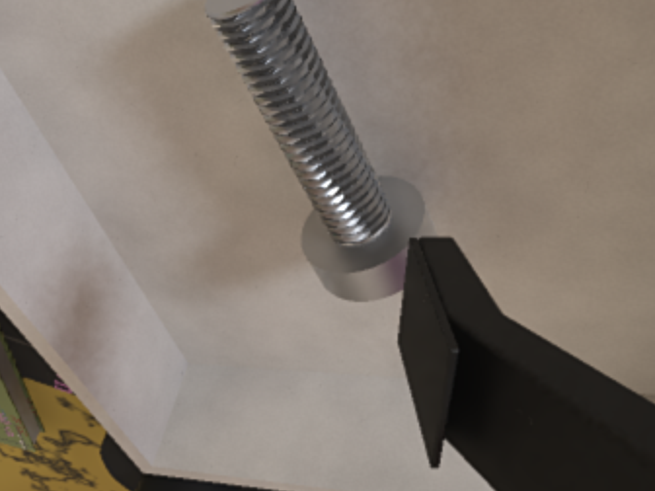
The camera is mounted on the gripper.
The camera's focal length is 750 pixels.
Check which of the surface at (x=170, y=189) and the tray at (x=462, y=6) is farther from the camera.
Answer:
The surface at (x=170, y=189) is further away.
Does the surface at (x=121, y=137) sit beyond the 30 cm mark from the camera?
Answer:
no
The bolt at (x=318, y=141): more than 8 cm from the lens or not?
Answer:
yes
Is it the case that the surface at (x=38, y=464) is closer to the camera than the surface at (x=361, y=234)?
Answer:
no
